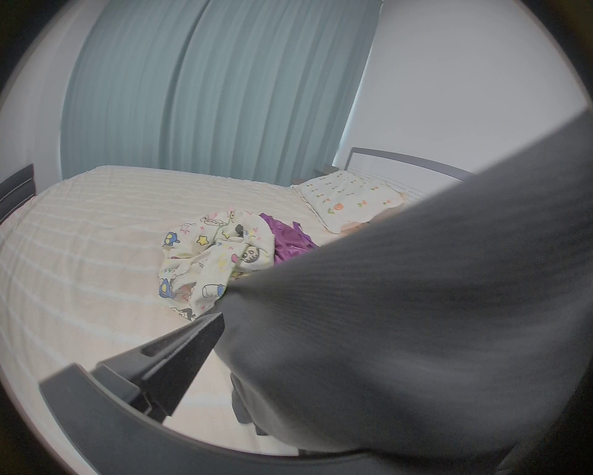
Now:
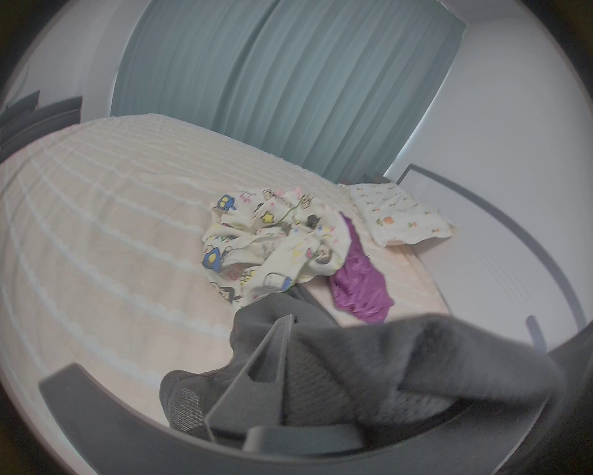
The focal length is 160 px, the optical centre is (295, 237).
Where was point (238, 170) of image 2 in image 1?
[185, 202]
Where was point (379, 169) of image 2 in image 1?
[327, 161]
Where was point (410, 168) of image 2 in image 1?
[353, 151]
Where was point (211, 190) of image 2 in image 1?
[162, 230]
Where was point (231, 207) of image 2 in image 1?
[175, 241]
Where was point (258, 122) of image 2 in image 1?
[201, 148]
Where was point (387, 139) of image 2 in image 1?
[326, 130]
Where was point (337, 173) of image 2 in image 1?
[288, 175]
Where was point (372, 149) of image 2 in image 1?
[315, 143]
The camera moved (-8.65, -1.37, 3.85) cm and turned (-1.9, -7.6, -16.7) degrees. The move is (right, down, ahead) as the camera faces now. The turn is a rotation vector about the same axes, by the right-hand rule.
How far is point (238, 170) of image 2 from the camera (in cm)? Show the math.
In image 1: (185, 202)
Lens distortion: too large to triangulate
Depth by eye ≈ 56.5 cm
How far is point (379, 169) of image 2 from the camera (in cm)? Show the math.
In image 1: (327, 161)
Lens distortion: too large to triangulate
Depth by eye ≈ 139.2 cm
